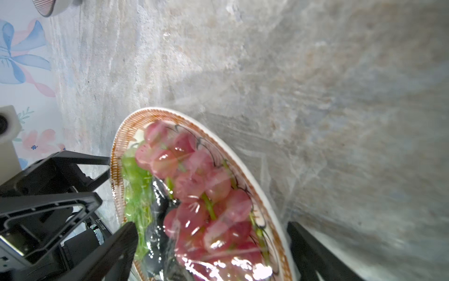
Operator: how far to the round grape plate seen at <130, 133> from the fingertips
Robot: 117 millimeters
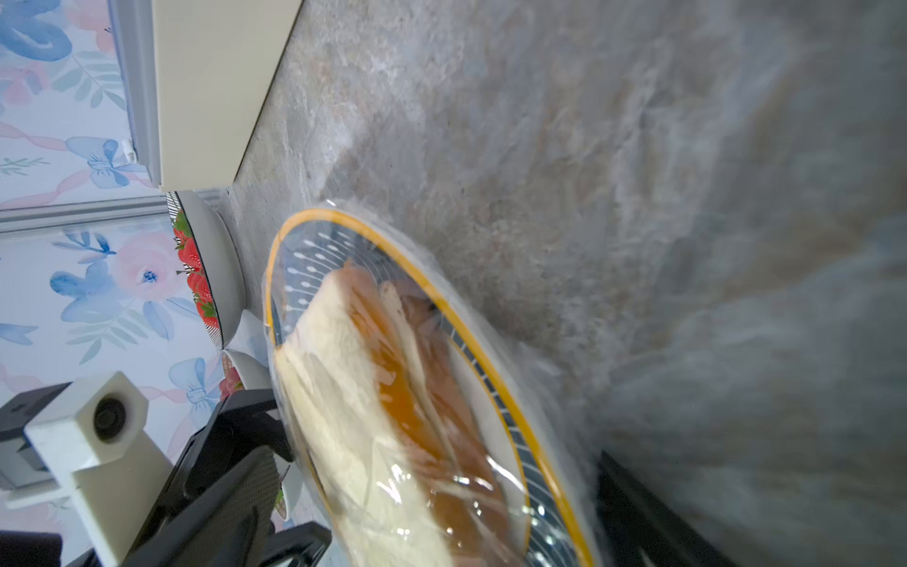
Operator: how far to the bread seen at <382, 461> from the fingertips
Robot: 21 millimeters
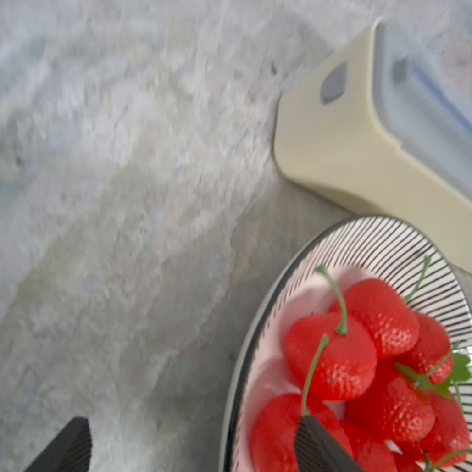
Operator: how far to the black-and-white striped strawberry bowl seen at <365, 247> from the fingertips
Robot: 125 millimeters
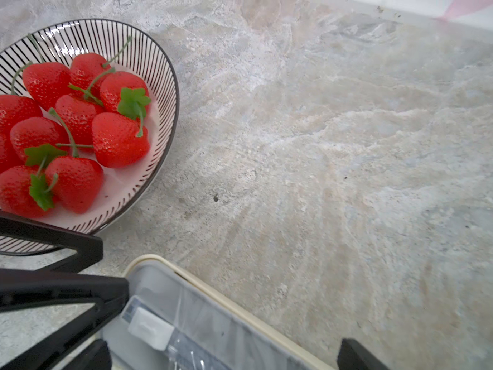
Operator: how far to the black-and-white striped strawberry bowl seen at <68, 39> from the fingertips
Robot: 286 millimeters
